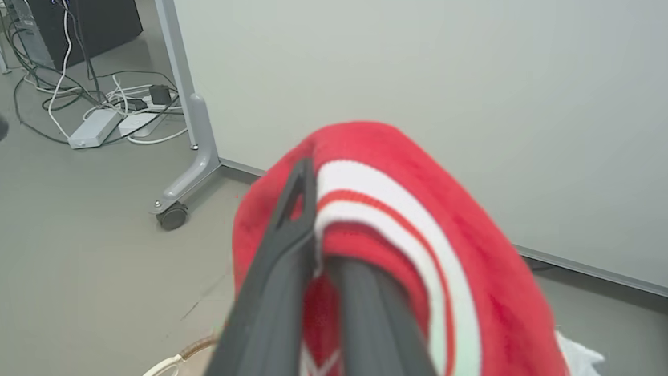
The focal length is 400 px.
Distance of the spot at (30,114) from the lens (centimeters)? 132.6 centimeters
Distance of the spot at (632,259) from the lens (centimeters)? 63.1 centimeters
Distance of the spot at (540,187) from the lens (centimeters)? 62.3 centimeters
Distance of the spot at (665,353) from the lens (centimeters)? 63.8 centimeters
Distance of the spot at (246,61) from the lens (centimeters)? 73.0 centimeters
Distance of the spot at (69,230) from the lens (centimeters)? 88.0 centimeters
